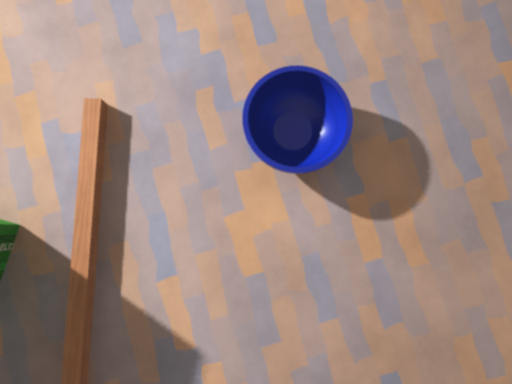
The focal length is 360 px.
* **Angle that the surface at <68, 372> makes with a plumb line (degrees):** 90
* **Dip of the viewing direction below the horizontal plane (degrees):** 84
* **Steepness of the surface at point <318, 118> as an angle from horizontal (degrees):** 39
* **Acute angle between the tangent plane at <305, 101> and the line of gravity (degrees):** 48
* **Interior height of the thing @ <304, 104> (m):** 0.034
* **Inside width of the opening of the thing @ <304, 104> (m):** 0.074
